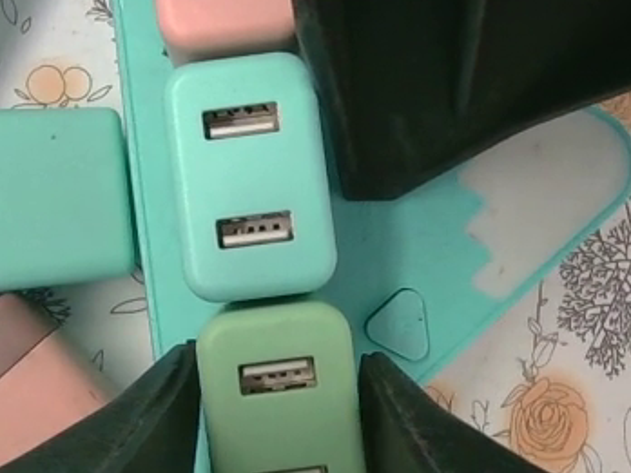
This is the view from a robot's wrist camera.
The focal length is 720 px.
lens-to-green plug at [280, 423] distance: 0.115 m
camera-to-point at [64, 211] distance: 0.155 m
measured depth of the point at [367, 464]: 0.122 m
the green plug at [280, 423] → the point at [501, 414] length: 0.115 m
closer one (the point at [423, 185], the point at [501, 414]): The point at [423, 185]
depth at the point at [232, 412]: 0.115 m
